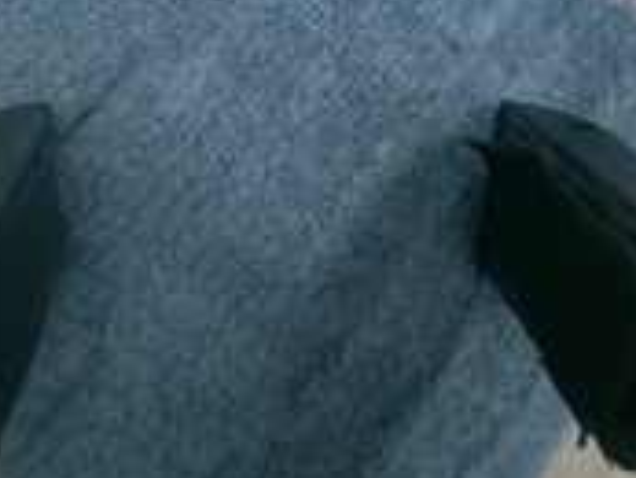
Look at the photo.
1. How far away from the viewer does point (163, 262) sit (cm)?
10.0 centimeters
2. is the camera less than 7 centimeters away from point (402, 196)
no
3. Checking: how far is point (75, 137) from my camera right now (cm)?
9.8 centimeters
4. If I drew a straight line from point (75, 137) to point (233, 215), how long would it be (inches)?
0.9 inches
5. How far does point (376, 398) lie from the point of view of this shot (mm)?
107 millimeters
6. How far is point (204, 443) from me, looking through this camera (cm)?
10.3 centimeters
